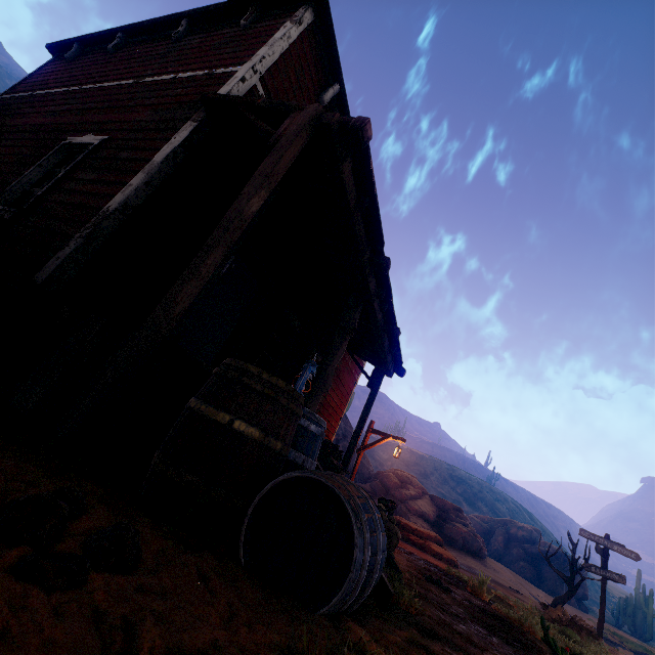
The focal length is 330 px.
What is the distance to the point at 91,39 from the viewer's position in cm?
793

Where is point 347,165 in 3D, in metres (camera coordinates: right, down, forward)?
(0.21, -1.74, 3.51)

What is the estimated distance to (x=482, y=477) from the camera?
76.2 metres

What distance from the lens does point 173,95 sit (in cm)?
491

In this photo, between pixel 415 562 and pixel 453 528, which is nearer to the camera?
pixel 415 562

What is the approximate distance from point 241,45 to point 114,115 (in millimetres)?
2308

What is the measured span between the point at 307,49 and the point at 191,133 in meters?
3.11

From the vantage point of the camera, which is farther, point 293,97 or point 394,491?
point 394,491

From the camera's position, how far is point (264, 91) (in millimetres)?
5000

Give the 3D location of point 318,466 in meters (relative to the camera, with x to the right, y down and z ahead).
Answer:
(-0.08, 1.26, 2.99)

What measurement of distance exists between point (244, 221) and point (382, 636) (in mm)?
2795

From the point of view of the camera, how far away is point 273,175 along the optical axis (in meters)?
2.88

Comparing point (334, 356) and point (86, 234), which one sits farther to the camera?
point (334, 356)

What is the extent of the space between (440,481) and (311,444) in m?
62.3

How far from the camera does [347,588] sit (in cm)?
143

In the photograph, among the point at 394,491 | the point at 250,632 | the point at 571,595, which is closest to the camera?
the point at 250,632

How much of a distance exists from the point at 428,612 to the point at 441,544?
1270 centimetres

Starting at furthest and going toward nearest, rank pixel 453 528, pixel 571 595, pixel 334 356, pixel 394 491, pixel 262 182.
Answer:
pixel 394 491, pixel 453 528, pixel 571 595, pixel 334 356, pixel 262 182

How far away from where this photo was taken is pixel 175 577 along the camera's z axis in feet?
3.92

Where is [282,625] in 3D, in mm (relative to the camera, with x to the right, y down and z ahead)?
(-160, 1073, 1178)

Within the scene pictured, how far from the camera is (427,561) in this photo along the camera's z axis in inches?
352

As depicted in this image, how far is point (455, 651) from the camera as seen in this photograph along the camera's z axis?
200 cm

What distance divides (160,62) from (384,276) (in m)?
5.69
